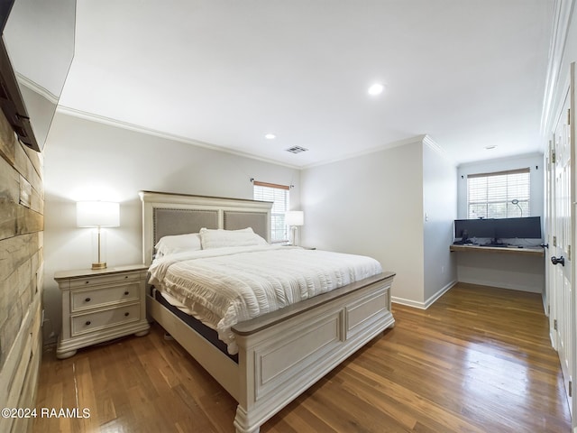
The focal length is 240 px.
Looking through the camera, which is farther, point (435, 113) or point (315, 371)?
point (435, 113)

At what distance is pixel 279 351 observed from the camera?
1584 millimetres

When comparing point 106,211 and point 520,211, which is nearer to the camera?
point 106,211

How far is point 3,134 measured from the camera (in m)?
0.87

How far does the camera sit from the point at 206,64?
6.18 ft

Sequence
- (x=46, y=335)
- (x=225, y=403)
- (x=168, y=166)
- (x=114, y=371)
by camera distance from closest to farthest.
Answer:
(x=225, y=403) → (x=114, y=371) → (x=46, y=335) → (x=168, y=166)

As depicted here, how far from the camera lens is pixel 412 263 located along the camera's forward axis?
3.51m

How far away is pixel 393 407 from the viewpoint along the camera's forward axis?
5.29ft

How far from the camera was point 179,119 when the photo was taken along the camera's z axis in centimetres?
287

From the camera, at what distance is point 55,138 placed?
2.53m

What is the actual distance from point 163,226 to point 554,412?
152 inches

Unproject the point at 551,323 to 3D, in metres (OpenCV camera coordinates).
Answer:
(2.73, 1.11, 2.48)

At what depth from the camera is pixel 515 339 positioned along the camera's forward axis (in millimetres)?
2508

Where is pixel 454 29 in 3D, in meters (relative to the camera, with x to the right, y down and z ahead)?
(1.07, -1.20, 1.54)

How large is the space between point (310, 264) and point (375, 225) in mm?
2105

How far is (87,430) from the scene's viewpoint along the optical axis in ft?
4.74

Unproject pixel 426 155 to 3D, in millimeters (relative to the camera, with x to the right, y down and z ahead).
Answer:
(2067, -909, 3578)

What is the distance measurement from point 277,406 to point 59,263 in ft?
8.67

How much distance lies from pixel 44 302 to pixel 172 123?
2.34 metres

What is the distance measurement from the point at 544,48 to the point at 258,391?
303 centimetres

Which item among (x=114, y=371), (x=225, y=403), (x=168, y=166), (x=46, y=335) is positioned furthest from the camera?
(x=168, y=166)

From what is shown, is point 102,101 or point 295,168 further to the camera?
point 295,168

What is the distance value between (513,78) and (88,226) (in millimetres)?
4186
